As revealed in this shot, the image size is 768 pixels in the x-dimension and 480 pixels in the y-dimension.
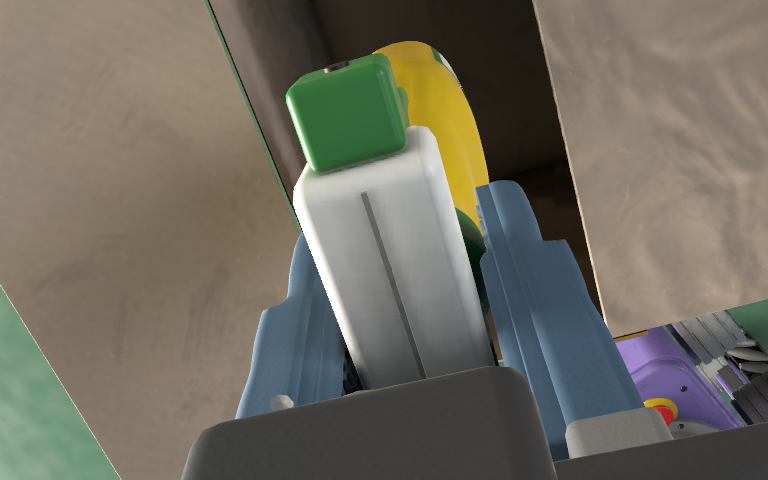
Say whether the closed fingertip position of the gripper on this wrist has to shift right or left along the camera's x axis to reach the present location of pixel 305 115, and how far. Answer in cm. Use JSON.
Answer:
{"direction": "left", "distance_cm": 2.0}

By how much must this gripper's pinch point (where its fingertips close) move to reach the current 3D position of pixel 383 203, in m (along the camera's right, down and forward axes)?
(-0.009, -0.008, -0.061)

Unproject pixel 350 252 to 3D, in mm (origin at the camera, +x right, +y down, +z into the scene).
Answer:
(-5, 2, 101)

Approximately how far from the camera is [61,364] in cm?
33.3

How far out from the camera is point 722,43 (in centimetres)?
30.5

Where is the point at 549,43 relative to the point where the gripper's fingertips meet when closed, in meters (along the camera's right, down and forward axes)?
(0.071, -0.098, 0.150)

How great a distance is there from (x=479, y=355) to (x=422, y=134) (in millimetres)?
39

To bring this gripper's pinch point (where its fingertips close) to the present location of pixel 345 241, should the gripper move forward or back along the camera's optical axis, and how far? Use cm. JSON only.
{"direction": "back", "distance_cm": 5.8}

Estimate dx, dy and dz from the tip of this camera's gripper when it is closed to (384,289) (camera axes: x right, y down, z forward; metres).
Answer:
(-0.008, 0.005, -0.054)

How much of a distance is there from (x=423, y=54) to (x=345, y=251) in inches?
6.65

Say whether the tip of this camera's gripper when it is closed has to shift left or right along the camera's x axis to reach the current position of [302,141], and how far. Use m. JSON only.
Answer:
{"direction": "left", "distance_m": 0.021}

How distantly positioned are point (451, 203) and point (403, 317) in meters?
0.02

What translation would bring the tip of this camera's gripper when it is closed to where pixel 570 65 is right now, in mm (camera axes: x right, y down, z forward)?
(83, -88, 153)

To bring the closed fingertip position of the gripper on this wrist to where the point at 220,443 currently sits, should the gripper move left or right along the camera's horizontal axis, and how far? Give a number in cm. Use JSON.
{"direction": "left", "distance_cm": 2.3}

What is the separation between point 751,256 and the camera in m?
0.35

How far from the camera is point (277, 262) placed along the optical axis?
35.5 centimetres

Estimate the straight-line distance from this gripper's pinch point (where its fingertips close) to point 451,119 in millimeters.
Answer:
73

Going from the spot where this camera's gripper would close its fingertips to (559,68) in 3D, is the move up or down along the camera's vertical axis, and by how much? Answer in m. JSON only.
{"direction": "up", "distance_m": 0.087}

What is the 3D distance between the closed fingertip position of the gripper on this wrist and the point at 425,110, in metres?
0.07

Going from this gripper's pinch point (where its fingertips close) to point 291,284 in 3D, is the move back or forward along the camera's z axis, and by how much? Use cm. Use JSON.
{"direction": "back", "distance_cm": 2.2}
